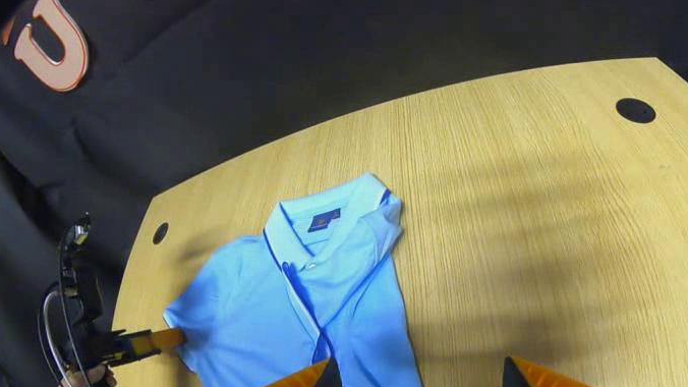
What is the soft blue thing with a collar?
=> It is a short-sleeved polo shirt.
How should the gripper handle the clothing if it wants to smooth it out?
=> Pinch the edges and pull gently.
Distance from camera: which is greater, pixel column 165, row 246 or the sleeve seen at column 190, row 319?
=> pixel column 165, row 246
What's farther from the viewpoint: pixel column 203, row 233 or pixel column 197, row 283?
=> pixel column 203, row 233
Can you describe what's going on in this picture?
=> A light blue polo shirt lies on a wooden table while a gripper with an orange tip reaches toward it from the left, with dark fabric in the background.
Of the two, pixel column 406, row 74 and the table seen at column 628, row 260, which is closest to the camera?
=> table seen at column 628, row 260
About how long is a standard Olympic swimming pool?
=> An Olympic swimming pool is 50 metres long.
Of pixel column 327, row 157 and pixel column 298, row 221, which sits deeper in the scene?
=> pixel column 327, row 157
